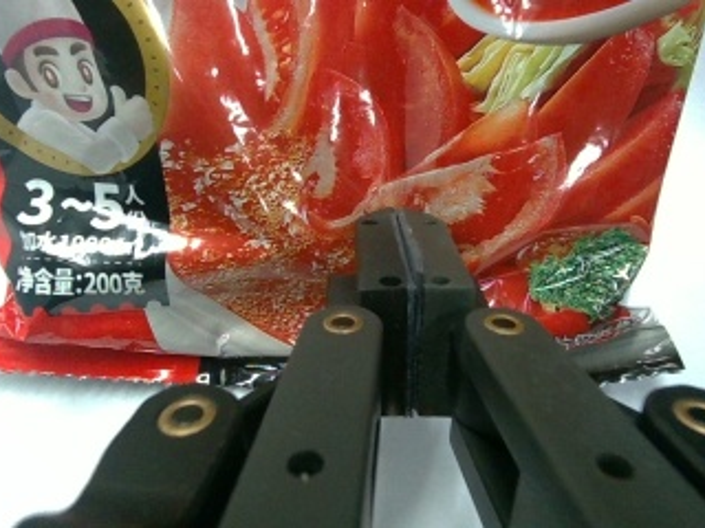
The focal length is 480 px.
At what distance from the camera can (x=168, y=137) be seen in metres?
0.106

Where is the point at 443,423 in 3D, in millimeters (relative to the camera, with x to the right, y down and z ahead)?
(20, 36, 106)

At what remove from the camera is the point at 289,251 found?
4.16 inches

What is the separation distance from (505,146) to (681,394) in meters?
0.067

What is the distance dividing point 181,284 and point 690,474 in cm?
9.3

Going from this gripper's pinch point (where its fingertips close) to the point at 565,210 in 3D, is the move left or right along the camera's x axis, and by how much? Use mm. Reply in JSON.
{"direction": "right", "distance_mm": 36}

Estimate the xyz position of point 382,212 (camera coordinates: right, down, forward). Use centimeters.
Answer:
(0.7, -1.1, 10.4)

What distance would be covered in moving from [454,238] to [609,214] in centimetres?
3.5

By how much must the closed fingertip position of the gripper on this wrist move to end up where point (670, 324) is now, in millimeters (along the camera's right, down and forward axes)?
(66, 13, 4)

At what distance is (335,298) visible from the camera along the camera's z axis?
0.087 metres

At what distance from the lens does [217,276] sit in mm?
108

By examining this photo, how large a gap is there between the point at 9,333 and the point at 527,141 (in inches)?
4.71

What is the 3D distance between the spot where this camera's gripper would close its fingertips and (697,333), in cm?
7.4

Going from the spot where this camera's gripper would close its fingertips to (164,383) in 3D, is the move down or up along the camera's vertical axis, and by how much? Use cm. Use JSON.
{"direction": "down", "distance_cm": 2.4}

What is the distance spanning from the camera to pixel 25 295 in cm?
9.8

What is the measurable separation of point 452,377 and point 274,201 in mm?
57

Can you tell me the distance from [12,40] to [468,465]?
118mm

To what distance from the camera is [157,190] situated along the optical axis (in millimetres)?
110

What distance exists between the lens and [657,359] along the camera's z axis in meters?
0.099

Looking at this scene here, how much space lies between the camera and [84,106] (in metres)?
0.102

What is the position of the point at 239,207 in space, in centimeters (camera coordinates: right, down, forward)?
(-2.6, -1.3, 11.0)

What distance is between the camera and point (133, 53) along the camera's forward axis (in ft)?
0.327
